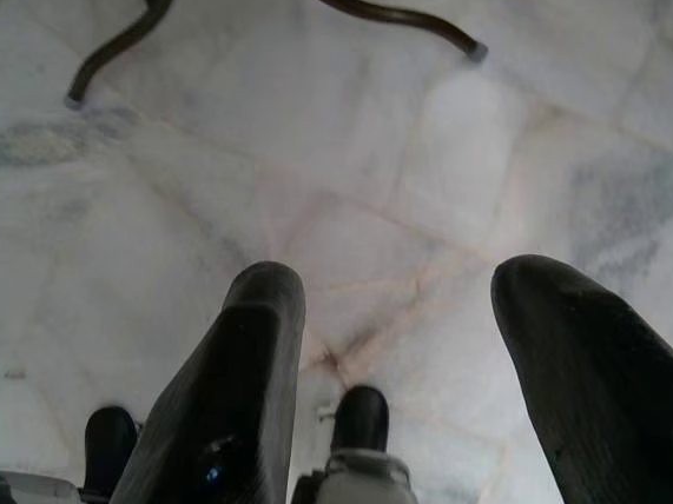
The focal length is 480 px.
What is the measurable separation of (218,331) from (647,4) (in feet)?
2.972

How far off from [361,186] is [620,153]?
1.225 feet

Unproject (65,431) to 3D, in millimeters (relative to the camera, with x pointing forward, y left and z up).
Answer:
(675, 392, -260)

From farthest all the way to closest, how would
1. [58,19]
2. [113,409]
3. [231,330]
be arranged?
[58,19] → [113,409] → [231,330]

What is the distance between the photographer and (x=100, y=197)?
0.716 meters

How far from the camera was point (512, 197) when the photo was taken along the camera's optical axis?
2.235 feet

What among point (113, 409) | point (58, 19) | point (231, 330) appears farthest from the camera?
point (58, 19)

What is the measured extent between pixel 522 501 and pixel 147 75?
83.1 centimetres

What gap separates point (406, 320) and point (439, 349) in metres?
0.059

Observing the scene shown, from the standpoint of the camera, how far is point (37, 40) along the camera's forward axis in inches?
31.72

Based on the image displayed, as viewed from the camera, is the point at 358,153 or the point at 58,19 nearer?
the point at 358,153

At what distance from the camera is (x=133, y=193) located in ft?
2.337

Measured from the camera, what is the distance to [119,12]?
2.603 ft

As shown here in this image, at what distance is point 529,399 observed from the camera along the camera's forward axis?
84mm

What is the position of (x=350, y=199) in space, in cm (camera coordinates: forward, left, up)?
(69.0, -1.9, 7.6)

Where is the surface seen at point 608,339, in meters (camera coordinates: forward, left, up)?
(0.067, -0.038, -0.012)

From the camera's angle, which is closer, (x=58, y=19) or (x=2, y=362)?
(x=2, y=362)

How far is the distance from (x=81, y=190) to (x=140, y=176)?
9.7 cm

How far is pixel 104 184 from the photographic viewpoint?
720mm

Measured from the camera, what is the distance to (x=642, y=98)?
27.22 inches

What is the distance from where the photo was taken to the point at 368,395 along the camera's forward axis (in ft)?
2.130

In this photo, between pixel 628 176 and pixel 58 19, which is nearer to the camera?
pixel 628 176

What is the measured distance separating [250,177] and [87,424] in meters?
0.428
